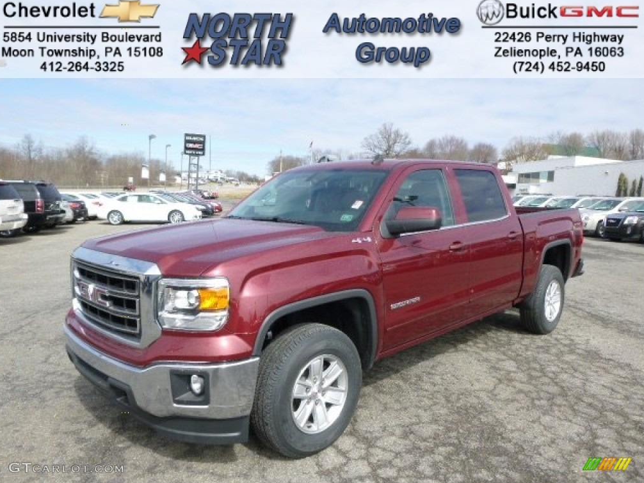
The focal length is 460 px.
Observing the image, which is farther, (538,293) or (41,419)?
(538,293)

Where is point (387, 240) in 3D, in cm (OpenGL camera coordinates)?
(46, 0, -321)

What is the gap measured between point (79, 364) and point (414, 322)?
7.62 ft

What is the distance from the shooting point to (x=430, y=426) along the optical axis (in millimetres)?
3182

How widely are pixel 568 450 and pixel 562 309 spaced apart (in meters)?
3.12

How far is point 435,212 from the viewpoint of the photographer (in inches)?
122

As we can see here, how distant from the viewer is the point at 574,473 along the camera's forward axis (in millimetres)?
2675

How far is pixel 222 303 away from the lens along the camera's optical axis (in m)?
2.39

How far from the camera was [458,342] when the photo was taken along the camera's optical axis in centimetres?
492

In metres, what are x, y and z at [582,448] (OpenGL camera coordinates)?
(1.68, -1.33, -2.94)

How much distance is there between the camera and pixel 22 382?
3.78 m

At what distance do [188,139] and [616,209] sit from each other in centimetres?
4085

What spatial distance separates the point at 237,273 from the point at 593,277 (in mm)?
8780

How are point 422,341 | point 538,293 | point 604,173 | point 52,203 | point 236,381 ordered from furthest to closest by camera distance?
point 604,173, point 52,203, point 538,293, point 422,341, point 236,381

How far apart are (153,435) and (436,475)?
184cm

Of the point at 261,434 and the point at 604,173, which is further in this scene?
the point at 604,173

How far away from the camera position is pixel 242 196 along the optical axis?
60.6 m

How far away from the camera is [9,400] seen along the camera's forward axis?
349 centimetres

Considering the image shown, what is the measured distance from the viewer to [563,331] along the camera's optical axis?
5421 millimetres

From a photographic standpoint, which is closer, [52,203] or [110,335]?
[110,335]

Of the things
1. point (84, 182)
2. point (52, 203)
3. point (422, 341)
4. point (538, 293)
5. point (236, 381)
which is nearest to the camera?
point (236, 381)

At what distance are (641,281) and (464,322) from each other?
265 inches

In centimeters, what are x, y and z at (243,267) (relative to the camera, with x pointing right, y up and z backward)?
(-42, -14, -245)
